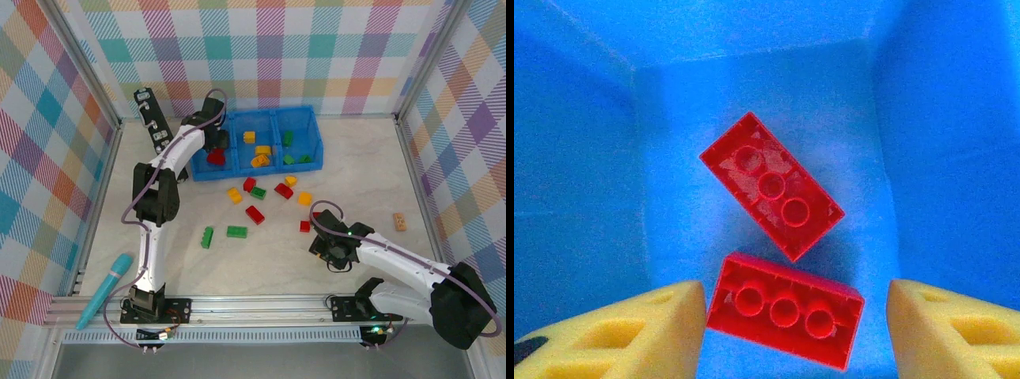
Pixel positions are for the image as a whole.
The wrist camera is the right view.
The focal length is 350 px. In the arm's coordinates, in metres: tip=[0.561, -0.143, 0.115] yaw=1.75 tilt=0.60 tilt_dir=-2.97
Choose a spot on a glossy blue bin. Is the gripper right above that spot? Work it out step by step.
Glossy blue bin: pixel (957, 131)
Where the gripper would land: (793, 268)
Gap right in the image ≈ 0.047 m
Gap up in the image ≈ 0.046 m
Image right, in the arm's axes = (cos(yaw), sin(yaw)) = (cos(1.75), sin(1.75)) = (-0.178, 0.984)
Image up, in the arm's axes = (-sin(yaw), cos(yaw)) = (-0.984, -0.178)
Move = gap right × image right + gap up × image up = 0.047 × (-0.178, 0.984) + 0.046 × (-0.984, -0.178) = (-0.054, 0.038) m
New position = tip + move = (0.561, -0.143) + (-0.054, 0.038) = (0.507, -0.105) m
Length of the move = √((-0.054)² + 0.038²) = 0.066 m
Lined up (within 0.02 m)? 0.066 ≥ 0.02, so no
